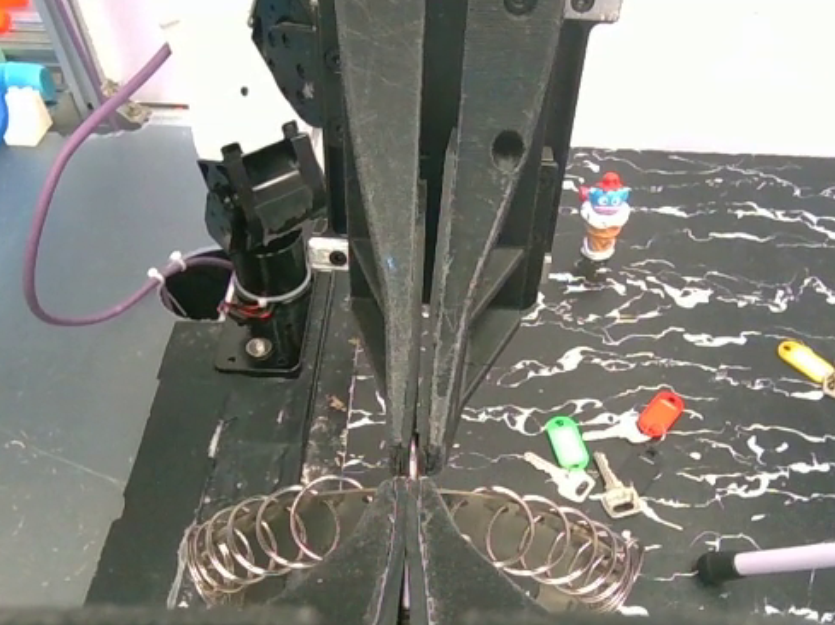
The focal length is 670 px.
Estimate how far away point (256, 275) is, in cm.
53.8
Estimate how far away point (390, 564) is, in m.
0.10
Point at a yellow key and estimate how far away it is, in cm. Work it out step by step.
Position in the image: (796, 352)
Edges: (780, 343), (828, 376)
Apparent size = √((828 - 780)² + (376 - 343)²) = 58 px
Real size ≈ 4.5 cm
Depth = focal length × real size / apparent size = 670 × 4.5 / 58 = 52.0 cm
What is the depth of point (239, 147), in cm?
44.7
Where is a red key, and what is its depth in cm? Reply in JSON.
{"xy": [659, 415], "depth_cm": 50.8}
